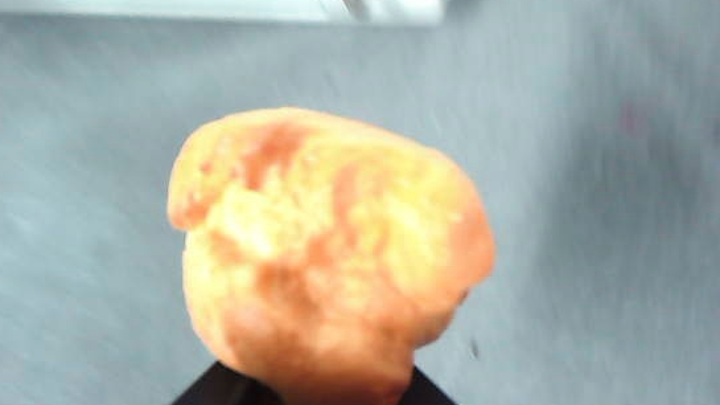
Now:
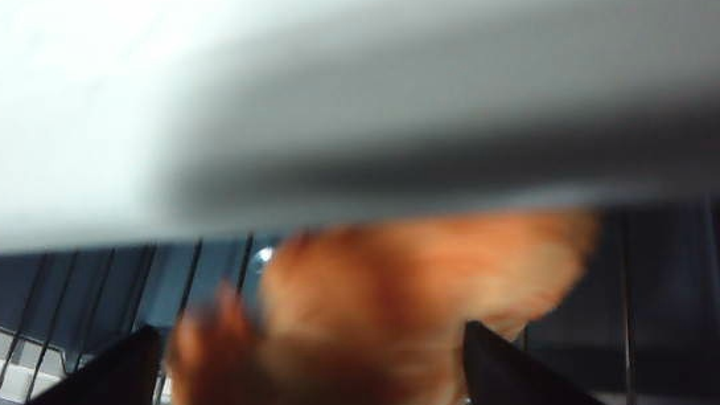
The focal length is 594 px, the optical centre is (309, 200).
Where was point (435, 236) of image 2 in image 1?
out of view
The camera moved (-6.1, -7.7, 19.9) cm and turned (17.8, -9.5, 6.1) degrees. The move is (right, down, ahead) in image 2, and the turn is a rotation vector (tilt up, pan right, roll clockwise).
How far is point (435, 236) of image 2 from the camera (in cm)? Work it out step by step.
Same point in image 1: out of view, so can't triangulate
Depth by eye ≈ 11.4 cm
